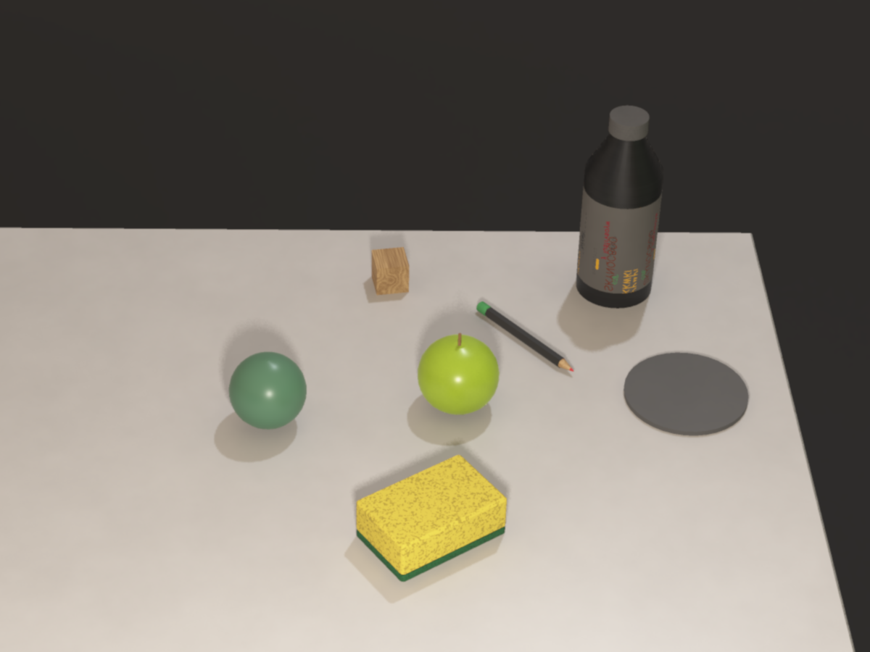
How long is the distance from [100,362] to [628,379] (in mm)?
402

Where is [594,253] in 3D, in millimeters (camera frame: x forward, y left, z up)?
(1605, -125, 57)

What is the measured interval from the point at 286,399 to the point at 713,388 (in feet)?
1.067

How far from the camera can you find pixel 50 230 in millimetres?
1695

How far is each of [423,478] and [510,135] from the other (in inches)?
70.86

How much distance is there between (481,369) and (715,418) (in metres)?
0.180

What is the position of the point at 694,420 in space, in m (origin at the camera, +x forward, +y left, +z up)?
(1.515, -0.192, -0.070)

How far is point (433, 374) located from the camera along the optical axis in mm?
1489

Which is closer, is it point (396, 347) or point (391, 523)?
point (391, 523)

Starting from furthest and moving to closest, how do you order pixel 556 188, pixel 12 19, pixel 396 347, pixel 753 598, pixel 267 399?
pixel 12 19 → pixel 556 188 → pixel 396 347 → pixel 267 399 → pixel 753 598

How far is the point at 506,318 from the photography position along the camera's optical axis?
5.254ft

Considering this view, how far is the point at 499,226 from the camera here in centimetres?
296.8

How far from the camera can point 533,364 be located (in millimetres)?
1569

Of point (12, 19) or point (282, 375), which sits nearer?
point (282, 375)

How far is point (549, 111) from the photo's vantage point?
3.220 m

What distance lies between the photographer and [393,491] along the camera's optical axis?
140.2cm

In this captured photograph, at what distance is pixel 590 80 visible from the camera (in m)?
3.298
